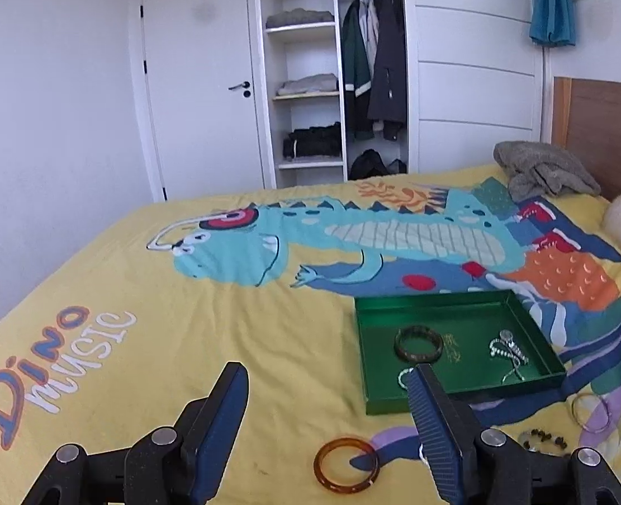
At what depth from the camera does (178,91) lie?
84.87 inches

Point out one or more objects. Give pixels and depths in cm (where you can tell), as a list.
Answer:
- open wardrobe [332,66]
- thin hoop [586,408]
- amber bangle [347,466]
- green tray [379,309]: 57.8 cm
- grey garment [541,169]: 83.2 cm
- beaded bracelet [541,439]

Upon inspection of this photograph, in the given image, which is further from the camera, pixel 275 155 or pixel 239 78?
pixel 239 78

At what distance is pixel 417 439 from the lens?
353 mm

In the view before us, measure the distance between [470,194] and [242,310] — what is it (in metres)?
0.89

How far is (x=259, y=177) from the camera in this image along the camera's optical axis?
7.798ft

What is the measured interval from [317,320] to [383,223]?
16.75 inches

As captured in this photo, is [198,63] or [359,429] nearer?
[359,429]

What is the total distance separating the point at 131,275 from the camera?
2.595 ft

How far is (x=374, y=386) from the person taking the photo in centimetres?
43.8

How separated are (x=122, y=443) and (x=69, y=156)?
192.2 cm

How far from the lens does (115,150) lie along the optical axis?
2.06 meters

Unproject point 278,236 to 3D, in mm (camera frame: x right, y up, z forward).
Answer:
(-84, 41, 897)

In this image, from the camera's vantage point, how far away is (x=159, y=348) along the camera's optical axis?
540mm

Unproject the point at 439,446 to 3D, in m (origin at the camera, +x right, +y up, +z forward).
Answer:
(0.034, -0.051, 0.076)

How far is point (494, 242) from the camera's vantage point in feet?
2.54

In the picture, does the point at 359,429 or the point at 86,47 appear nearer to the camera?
the point at 359,429

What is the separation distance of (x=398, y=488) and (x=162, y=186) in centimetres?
265.8
